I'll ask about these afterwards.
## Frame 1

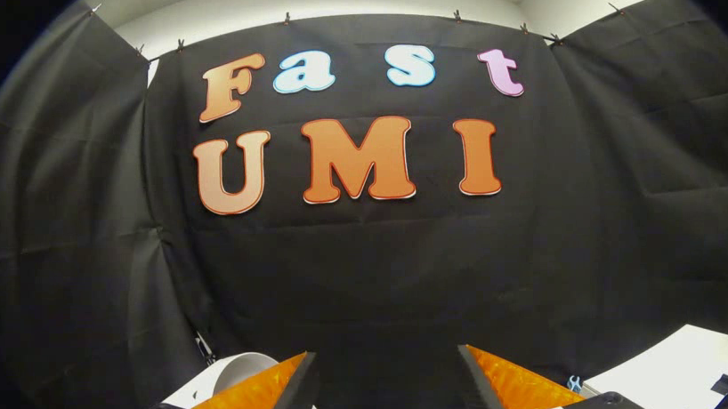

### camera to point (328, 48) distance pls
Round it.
Roughly 1.21 m

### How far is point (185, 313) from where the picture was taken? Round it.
Roughly 1.00 m

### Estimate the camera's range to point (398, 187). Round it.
Roughly 1.05 m

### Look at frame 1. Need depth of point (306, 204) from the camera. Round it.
Roughly 1.04 m

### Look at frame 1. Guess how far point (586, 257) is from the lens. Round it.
Roughly 1.00 m

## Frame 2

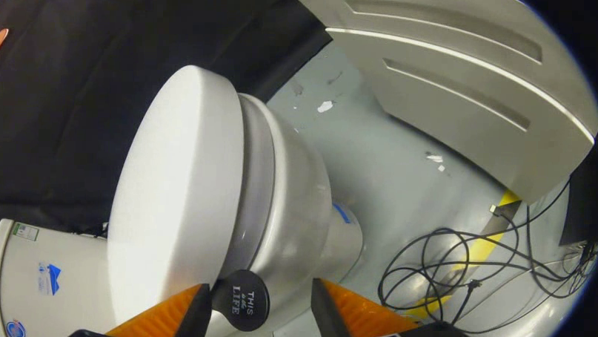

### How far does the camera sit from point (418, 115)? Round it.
Roughly 0.49 m

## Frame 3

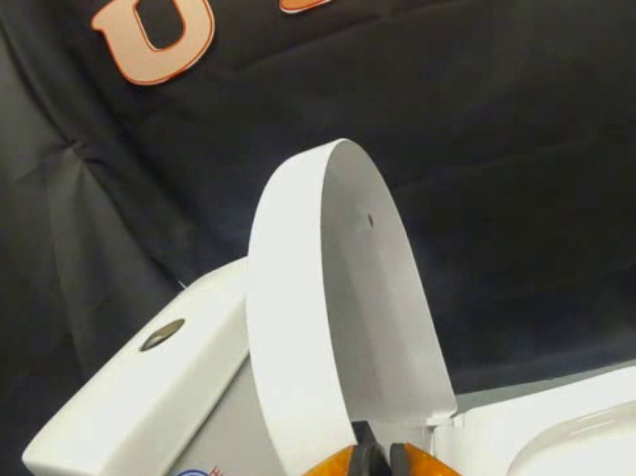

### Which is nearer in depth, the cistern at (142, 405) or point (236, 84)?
The cistern at (142, 405)

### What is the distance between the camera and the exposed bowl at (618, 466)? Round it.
Roughly 0.38 m

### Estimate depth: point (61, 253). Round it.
Roughly 0.92 m

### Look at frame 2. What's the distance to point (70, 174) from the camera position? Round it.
Roughly 0.73 m

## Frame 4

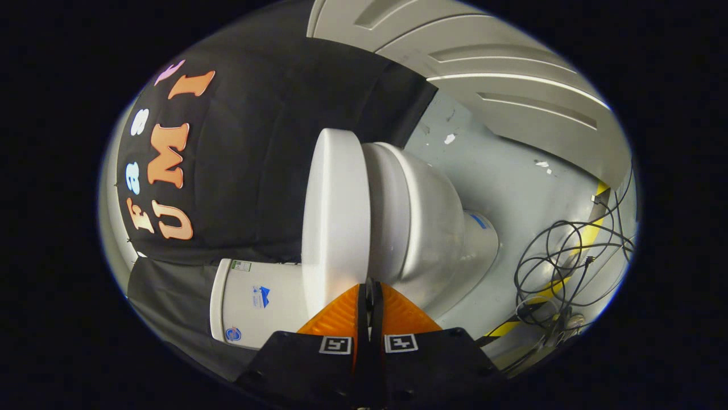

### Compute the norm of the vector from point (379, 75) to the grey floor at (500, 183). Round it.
Roughly 0.84 m

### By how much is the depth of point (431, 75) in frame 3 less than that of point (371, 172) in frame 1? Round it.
0.21 m

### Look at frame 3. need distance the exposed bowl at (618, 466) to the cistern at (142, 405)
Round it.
Roughly 0.57 m

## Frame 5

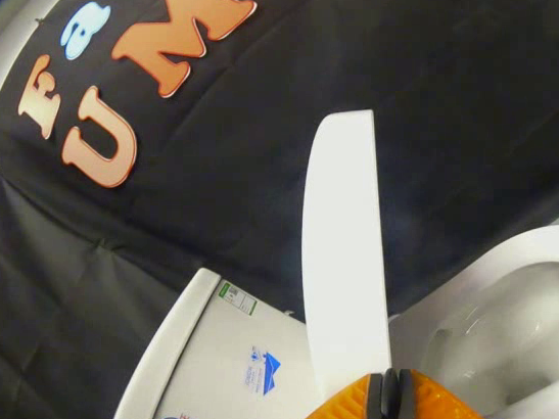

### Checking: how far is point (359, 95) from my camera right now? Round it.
Roughly 0.88 m

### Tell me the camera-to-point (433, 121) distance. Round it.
Roughly 0.87 m

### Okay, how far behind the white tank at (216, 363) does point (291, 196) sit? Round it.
Roughly 0.66 m

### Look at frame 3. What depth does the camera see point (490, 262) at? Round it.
Roughly 1.01 m

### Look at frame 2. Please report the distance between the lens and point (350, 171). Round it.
Roughly 0.67 m

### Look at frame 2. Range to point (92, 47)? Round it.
Roughly 0.50 m

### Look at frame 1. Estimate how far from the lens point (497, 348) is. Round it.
Roughly 0.97 m

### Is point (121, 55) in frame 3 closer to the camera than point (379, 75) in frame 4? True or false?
False

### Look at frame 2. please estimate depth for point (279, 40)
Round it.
Roughly 0.95 m

